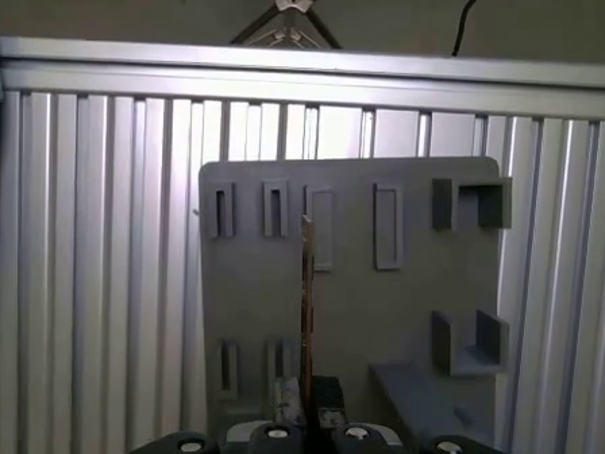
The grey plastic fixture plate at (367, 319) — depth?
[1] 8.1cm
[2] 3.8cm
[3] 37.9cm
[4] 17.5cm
[3]

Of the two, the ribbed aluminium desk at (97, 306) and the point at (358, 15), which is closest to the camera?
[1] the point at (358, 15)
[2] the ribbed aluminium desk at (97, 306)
[2]

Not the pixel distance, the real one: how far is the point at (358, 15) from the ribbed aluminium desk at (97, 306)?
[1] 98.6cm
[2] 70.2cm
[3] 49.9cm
[1]

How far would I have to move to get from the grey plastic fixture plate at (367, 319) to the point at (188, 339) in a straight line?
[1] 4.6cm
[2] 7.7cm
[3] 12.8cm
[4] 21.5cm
[3]

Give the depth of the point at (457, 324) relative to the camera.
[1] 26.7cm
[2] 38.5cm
[2]

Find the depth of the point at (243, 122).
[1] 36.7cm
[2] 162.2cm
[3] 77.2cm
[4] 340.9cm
[1]

